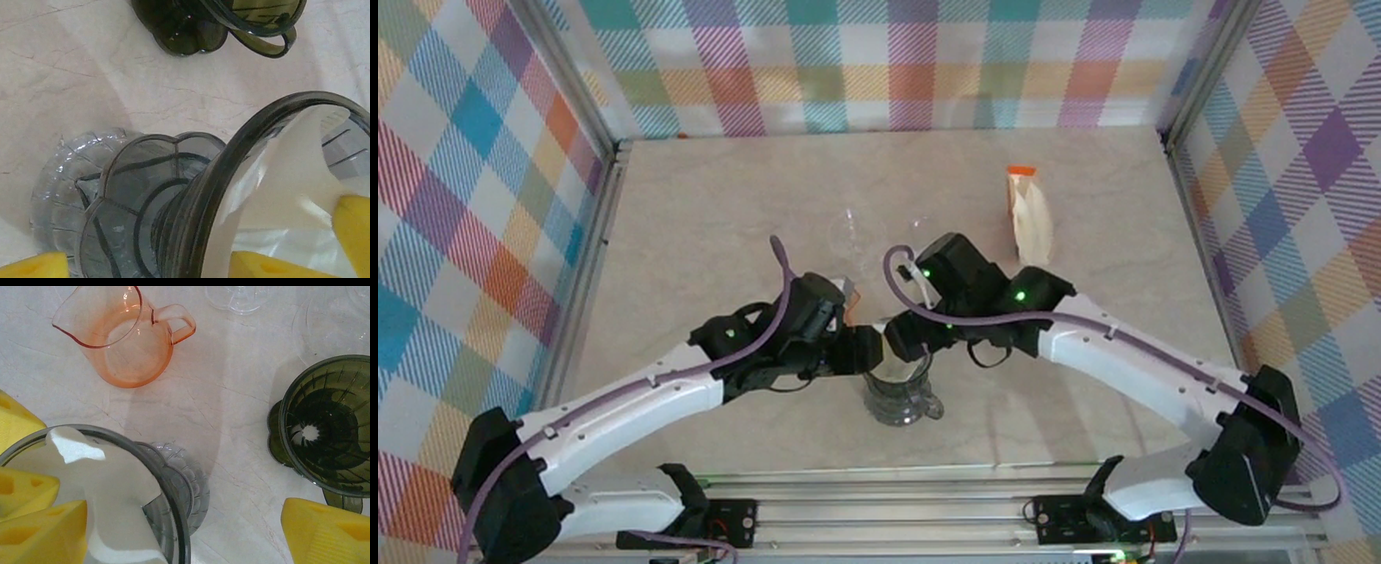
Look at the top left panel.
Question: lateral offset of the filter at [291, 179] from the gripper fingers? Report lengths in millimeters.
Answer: 35 mm to the right

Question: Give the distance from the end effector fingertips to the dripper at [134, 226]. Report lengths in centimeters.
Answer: about 4.9 cm

